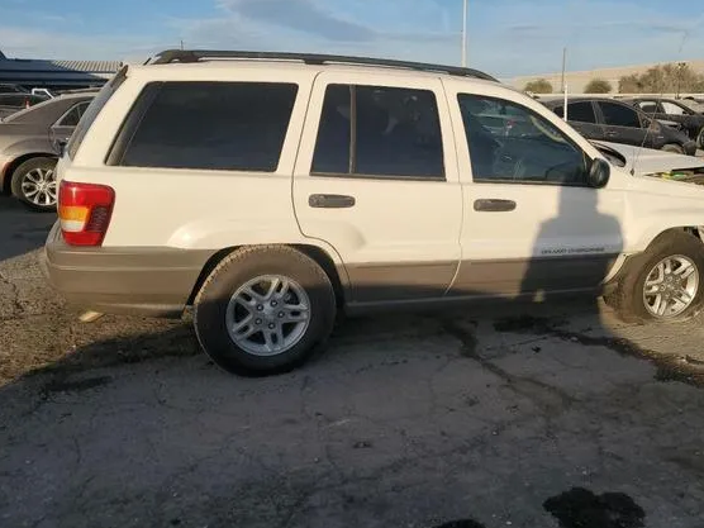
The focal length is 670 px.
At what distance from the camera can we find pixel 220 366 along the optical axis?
159 inches

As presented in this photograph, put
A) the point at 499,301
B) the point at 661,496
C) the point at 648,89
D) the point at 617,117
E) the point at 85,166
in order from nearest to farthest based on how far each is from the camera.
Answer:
the point at 661,496 → the point at 85,166 → the point at 499,301 → the point at 617,117 → the point at 648,89

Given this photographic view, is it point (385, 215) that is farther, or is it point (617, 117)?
point (617, 117)

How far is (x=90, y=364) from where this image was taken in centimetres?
430

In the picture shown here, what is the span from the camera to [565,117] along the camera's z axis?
44.4 feet

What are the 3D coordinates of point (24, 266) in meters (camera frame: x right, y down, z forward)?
(-3.15, 0.02, 6.49)

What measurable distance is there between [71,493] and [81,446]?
16.1 inches

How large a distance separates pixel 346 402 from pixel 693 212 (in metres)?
2.99

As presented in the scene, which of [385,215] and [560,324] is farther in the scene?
[560,324]

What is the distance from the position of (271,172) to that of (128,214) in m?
0.82

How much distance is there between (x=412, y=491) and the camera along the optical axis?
2.96m

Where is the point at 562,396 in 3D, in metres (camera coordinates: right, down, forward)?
(1.22, 0.77, 3.88)

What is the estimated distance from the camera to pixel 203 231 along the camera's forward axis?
12.3 feet

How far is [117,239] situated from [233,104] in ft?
3.32

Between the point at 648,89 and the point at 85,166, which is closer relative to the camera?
the point at 85,166

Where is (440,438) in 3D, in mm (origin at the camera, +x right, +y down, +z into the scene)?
(447, 887, 3414)

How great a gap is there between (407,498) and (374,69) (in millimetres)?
2614

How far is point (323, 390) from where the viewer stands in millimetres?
3950

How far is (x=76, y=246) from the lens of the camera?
3733 mm

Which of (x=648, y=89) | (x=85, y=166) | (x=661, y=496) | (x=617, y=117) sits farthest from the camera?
(x=648, y=89)

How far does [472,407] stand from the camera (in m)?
3.76

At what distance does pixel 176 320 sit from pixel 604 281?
10.3 feet

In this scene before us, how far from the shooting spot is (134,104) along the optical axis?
375 centimetres
